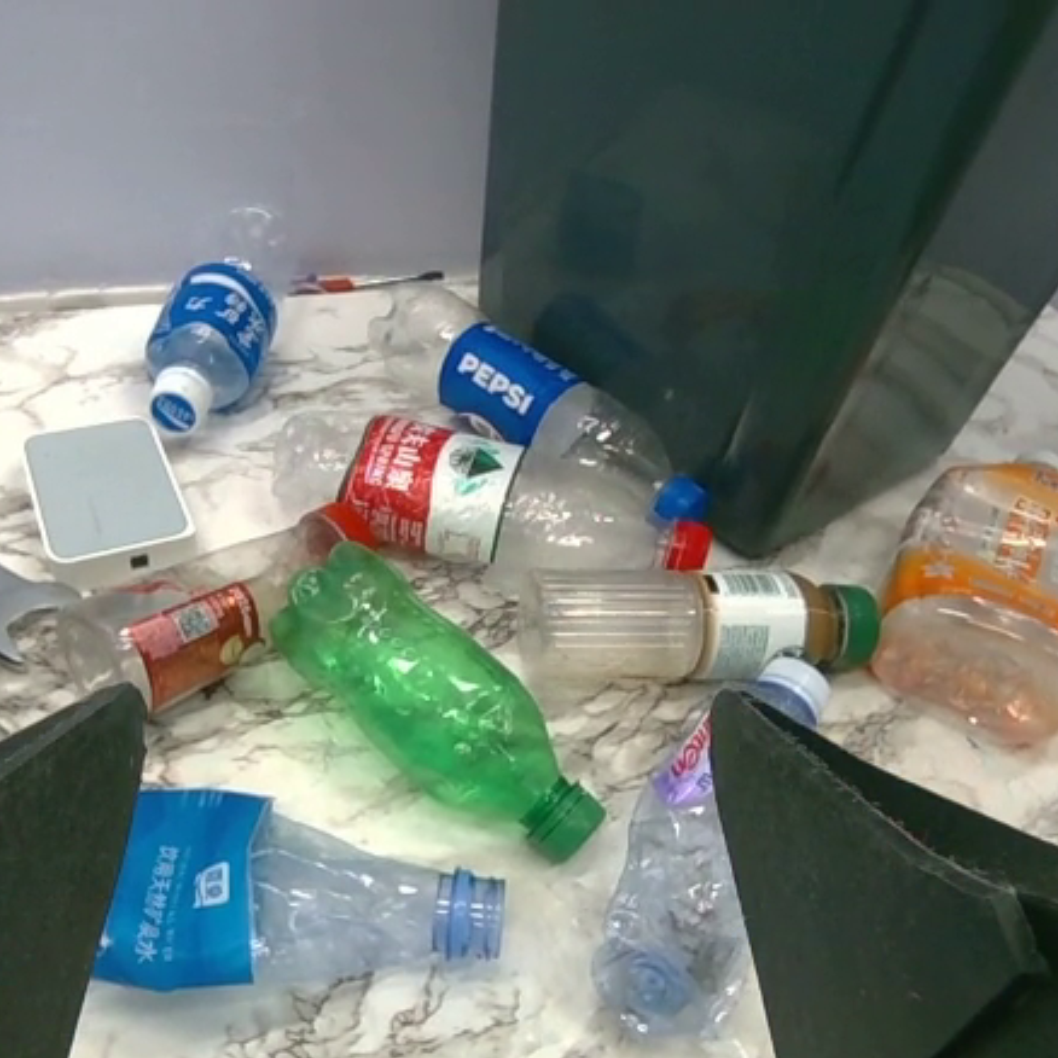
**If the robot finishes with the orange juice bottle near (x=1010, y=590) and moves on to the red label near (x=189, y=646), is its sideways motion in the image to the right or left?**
Left

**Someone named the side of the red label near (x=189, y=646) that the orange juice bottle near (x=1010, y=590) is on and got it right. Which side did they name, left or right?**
Right

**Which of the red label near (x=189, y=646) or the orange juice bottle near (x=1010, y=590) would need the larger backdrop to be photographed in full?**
The orange juice bottle

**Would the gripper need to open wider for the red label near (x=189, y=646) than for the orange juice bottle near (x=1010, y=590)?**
No

